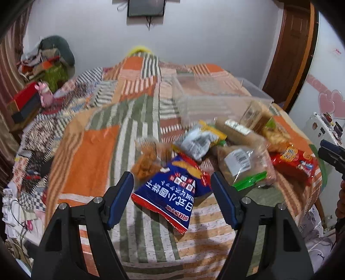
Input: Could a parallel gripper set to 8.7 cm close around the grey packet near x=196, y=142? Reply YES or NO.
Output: YES
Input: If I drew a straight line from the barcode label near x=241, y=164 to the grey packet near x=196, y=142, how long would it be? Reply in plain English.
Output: I'd say 8.4 cm.
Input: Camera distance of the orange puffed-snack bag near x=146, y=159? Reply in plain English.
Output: Depth: 18.7 cm.
